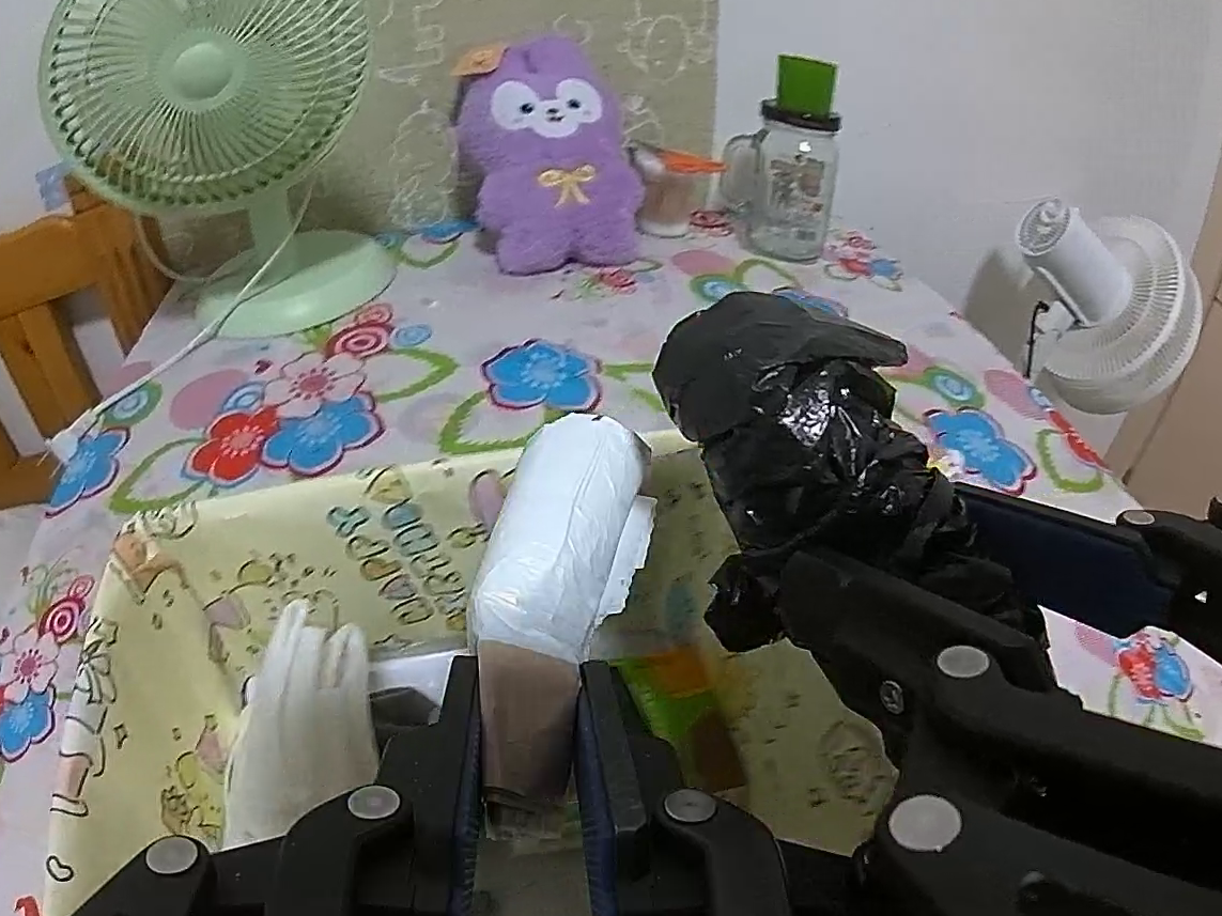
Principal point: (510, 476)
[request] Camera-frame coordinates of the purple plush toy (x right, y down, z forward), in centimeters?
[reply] (1.6, -30.6, 46.1)
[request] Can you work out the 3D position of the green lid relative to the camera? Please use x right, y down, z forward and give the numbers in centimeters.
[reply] (23.2, -35.3, 42.5)
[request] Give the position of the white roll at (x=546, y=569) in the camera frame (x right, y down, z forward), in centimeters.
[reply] (0.5, 1.2, 12.4)
